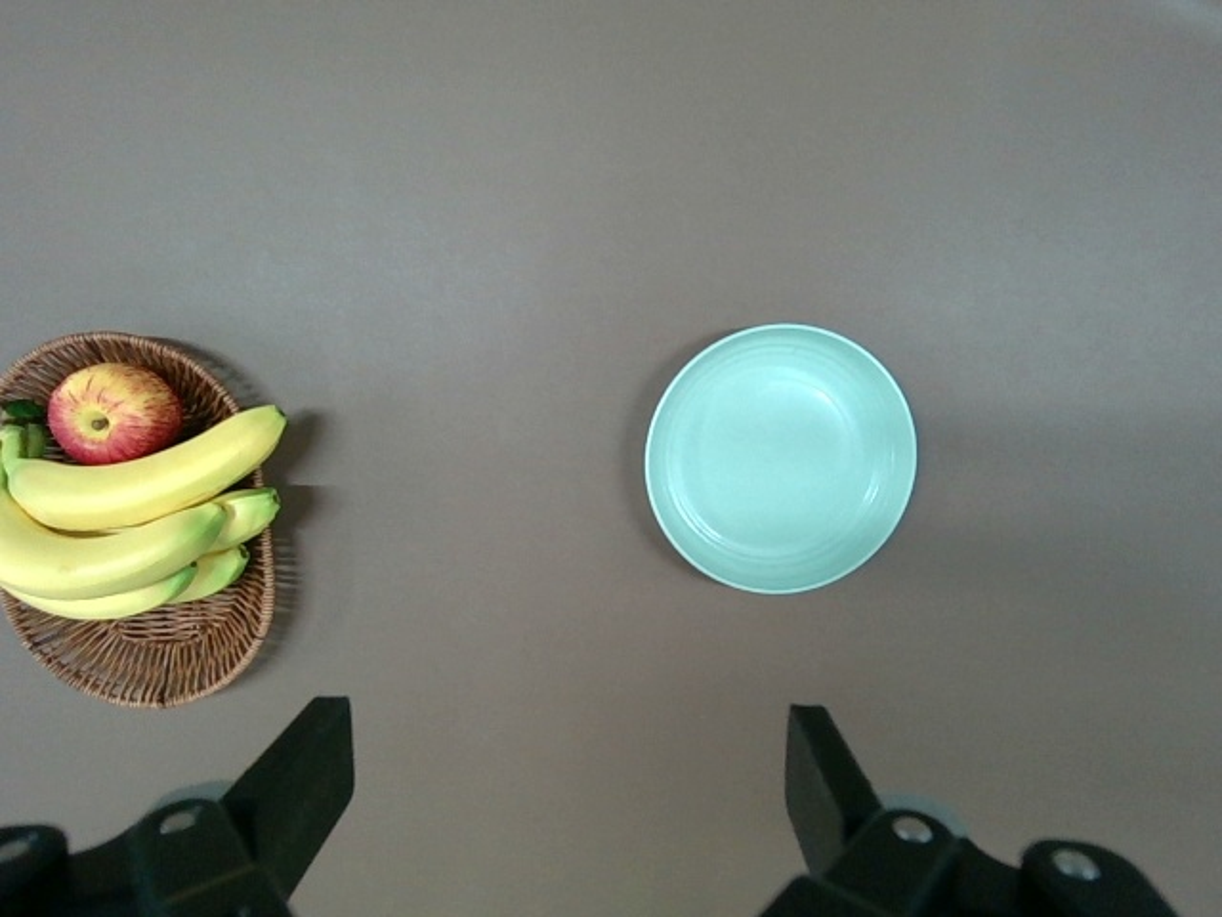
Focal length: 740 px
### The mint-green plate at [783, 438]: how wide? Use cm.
19.8 cm

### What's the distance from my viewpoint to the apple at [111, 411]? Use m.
0.485 m

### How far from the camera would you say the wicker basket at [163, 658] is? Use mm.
573 mm

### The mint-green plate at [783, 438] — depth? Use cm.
55.9 cm

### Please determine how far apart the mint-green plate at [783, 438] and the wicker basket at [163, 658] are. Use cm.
51.0 cm

